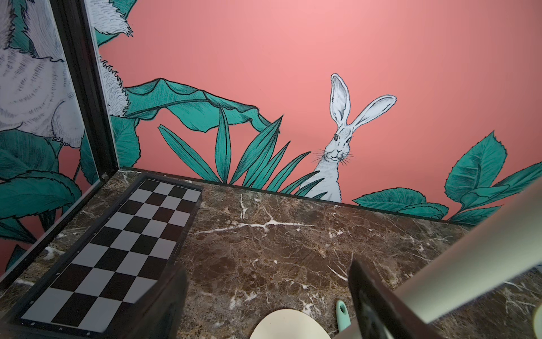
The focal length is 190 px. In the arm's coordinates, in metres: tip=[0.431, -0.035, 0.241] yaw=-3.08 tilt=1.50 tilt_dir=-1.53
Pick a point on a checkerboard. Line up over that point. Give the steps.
Checkerboard: at (123, 249)
Spot straight below the gripper: below the image
Offset right in the image ~ -0.159 m
Offset up in the image ~ 0.115 m
Image right, in the arm's axes = (cos(yaw), sin(yaw)) = (cos(-3.08), sin(-3.08)) = (-0.998, -0.062)
Image up, in the arm's axes = (-sin(yaw), cos(yaw)) = (0.062, -0.998)
Move = offset right * image right + offset up * image up = -0.159 * (-0.998, -0.062) + 0.115 * (0.062, -0.998) = (0.166, -0.105) m
Target = tip + move = (0.431, -0.035) + (0.166, -0.105) = (0.597, -0.140) m
Distance to move = sqrt(0.166**2 + (-0.105)**2) = 0.196 m
Lined up already (within 0.02 m)? 0.196 >= 0.02, so no
